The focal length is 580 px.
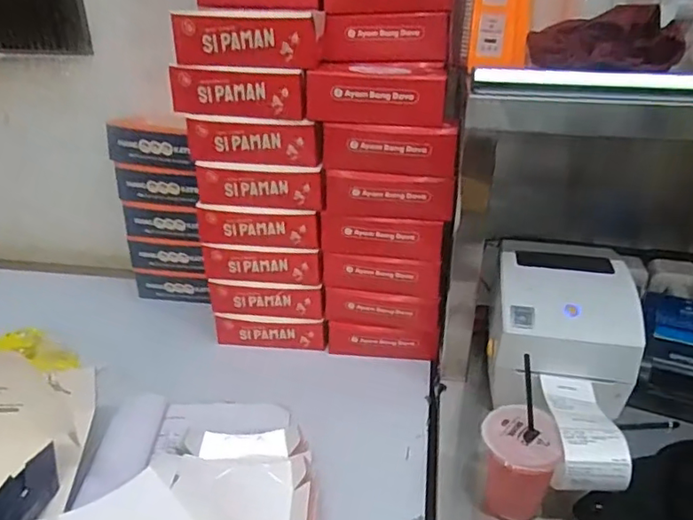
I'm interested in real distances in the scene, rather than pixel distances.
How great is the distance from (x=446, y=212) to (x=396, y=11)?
0.291 m

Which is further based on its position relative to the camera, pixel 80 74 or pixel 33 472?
pixel 80 74

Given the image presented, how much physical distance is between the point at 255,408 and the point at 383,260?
0.940ft

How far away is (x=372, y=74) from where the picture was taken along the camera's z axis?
74.0 centimetres

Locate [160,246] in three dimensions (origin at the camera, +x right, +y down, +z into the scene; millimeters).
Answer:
(-333, -23, 1042)

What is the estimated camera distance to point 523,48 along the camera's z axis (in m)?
0.745

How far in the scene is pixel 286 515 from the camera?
0.611 m

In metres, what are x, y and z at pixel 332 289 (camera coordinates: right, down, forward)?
(-0.021, 0.047, 0.887)

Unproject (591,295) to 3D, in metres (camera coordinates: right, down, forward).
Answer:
(0.319, 0.047, 0.738)

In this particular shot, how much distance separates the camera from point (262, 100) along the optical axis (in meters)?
0.774

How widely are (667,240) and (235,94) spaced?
861 mm

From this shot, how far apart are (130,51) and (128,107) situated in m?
0.100

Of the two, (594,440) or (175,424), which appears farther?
(175,424)

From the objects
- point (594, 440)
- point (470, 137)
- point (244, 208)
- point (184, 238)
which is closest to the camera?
point (594, 440)

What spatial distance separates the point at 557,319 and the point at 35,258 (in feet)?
3.443

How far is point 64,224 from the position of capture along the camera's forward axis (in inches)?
47.54

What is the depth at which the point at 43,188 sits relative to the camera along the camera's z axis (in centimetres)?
119.2

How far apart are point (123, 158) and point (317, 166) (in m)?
0.383

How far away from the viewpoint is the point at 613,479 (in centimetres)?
54.6

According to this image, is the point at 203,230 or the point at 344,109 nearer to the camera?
the point at 344,109

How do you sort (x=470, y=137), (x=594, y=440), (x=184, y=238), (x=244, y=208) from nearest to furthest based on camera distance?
(x=594, y=440)
(x=470, y=137)
(x=244, y=208)
(x=184, y=238)

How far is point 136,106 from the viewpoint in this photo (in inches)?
43.20

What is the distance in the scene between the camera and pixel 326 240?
0.847 meters
